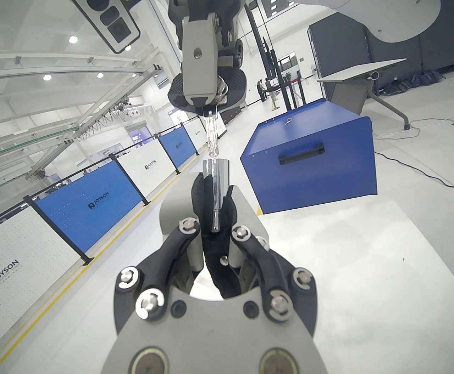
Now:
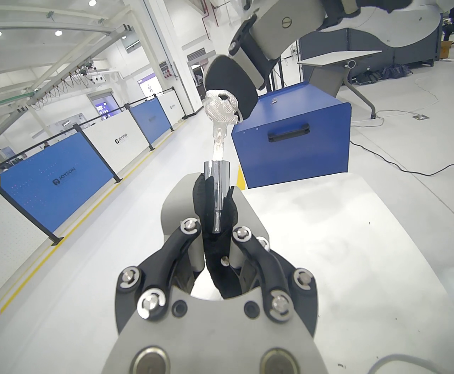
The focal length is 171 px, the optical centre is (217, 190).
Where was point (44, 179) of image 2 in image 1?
[82, 203]
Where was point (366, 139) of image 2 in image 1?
[402, 152]
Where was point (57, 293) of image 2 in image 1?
[82, 312]
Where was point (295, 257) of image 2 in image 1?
hidden
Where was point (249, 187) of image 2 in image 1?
[264, 212]
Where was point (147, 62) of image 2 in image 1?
hidden
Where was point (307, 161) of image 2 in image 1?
[326, 182]
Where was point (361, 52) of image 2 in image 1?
[384, 62]
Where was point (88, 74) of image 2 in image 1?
[125, 109]
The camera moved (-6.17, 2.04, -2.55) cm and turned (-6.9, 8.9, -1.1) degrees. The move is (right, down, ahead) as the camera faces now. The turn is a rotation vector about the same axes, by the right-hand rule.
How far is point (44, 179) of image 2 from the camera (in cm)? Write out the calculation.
Match in image 1: (82, 203)
Lens distortion: too large to triangulate
Depth by eye ≈ 218.1 cm
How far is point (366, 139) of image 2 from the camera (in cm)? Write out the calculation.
Match in image 1: (402, 152)
Lens distortion: too large to triangulate
Depth by eye ≈ 168.5 cm
